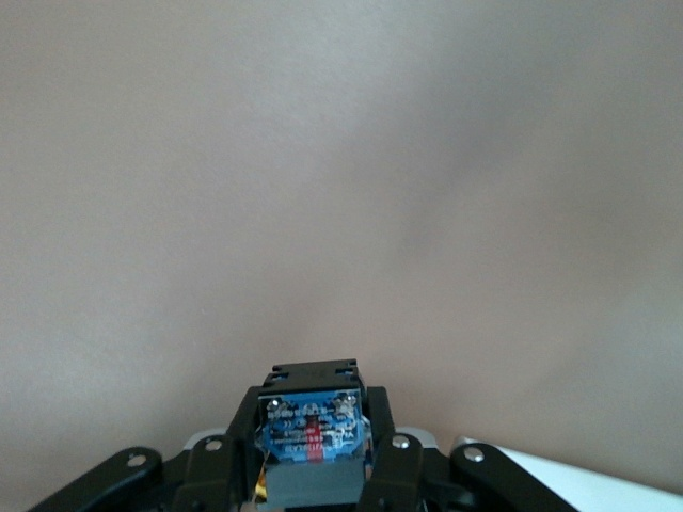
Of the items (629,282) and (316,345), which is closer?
(316,345)

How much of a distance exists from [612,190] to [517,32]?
0.178m

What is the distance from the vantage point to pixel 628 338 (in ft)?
1.423

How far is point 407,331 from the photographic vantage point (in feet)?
1.280

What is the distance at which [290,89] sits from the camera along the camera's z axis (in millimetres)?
341

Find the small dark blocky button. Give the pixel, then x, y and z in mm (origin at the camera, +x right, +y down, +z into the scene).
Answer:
(312,433), at (-10, 55, 129)

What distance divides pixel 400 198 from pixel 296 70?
13.9 cm

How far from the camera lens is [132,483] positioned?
100 millimetres

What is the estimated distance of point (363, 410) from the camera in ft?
0.449

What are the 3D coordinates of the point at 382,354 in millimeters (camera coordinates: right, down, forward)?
(36, 92, 390)

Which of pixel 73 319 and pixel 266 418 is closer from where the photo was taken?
pixel 266 418

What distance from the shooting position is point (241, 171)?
345 millimetres

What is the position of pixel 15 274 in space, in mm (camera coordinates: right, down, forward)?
(-262, 14, 327)

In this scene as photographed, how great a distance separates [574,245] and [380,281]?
0.199 meters

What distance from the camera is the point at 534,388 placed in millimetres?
423

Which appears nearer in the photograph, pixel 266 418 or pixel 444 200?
pixel 266 418

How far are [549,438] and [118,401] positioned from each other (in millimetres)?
427

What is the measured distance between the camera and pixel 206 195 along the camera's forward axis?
343 mm
